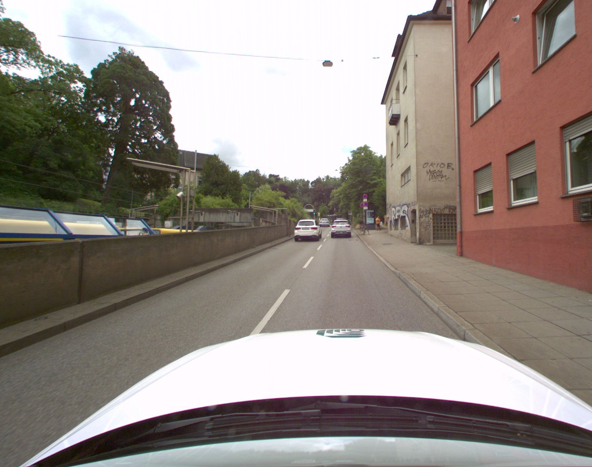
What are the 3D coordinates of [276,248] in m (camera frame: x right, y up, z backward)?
(-0.98, -0.82, -16.55)

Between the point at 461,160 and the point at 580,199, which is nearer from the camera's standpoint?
the point at 580,199

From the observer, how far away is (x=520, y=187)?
22.6ft

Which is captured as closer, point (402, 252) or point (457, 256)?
point (457, 256)

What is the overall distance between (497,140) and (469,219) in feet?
9.03

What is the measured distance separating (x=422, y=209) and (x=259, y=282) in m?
10.9

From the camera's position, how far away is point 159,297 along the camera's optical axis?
21.3ft

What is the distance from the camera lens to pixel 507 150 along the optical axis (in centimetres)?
675

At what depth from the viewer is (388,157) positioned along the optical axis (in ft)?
78.4

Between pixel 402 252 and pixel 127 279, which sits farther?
pixel 402 252

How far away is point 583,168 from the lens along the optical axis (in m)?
4.89

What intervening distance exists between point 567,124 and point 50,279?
939 centimetres

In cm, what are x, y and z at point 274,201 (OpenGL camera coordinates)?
(-170, 288, -2633)

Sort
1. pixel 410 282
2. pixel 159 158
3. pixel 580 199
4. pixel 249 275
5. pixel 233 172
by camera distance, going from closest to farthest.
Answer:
pixel 580 199
pixel 410 282
pixel 249 275
pixel 159 158
pixel 233 172

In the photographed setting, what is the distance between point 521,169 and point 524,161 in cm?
20

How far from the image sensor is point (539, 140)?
5537 millimetres

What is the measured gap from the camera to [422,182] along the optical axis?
15.2 m

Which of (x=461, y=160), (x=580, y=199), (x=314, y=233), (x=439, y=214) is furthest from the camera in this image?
(x=314, y=233)

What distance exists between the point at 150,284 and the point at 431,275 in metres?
6.48

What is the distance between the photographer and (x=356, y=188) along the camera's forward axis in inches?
1466

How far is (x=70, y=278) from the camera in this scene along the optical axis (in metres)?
5.42

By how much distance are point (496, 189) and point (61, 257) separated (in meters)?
9.55

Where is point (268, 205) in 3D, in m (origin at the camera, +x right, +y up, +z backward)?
(-2.25, 2.41, -25.85)
